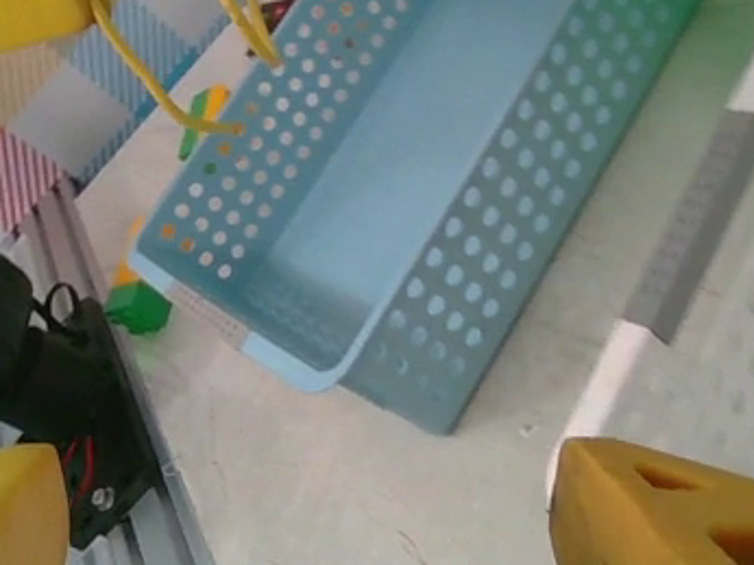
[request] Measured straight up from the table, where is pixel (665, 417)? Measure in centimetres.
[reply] Its height is 6.0 centimeters.
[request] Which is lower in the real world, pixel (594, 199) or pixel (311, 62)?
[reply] Pixel (594, 199) is lower.
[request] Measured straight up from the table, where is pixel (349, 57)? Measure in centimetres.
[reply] Its height is 3.4 centimeters.
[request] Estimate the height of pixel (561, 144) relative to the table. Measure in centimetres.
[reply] It's 4.5 centimeters up.
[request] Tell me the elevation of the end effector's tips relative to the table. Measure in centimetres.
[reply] The drop is 24.9 centimeters.
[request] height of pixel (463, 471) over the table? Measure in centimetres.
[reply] It's 0.0 centimeters up.
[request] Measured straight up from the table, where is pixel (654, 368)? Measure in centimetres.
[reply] It's 7.6 centimeters up.
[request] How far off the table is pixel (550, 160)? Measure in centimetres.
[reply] Its height is 4.7 centimeters.
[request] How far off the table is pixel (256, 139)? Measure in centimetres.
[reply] It's 4.9 centimeters up.
